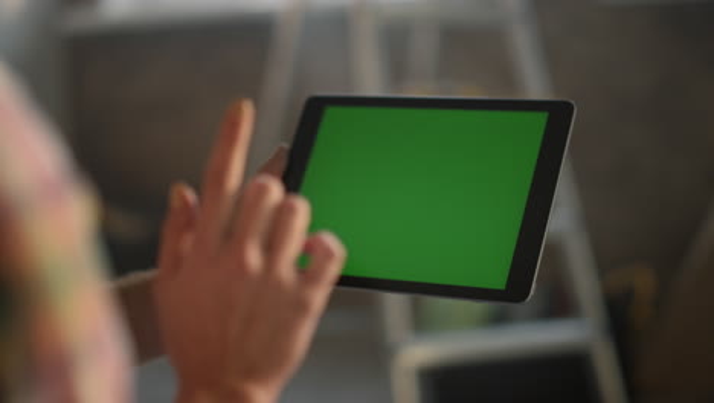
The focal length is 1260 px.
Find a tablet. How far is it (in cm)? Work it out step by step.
Location: (434, 188)
Edge pixels: (287, 167), (549, 206)
Apparent span = sqrt((549 - 287)^2 + (206 - 167)^2) = 265 px
Real span ≈ 21.8 cm
Distance from the camera = focal length * real span / apparent span = 1260 * 21.8 / 265 = 103.7 cm
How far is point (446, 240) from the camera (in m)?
1.016
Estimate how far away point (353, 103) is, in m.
1.099
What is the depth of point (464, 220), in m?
1.018
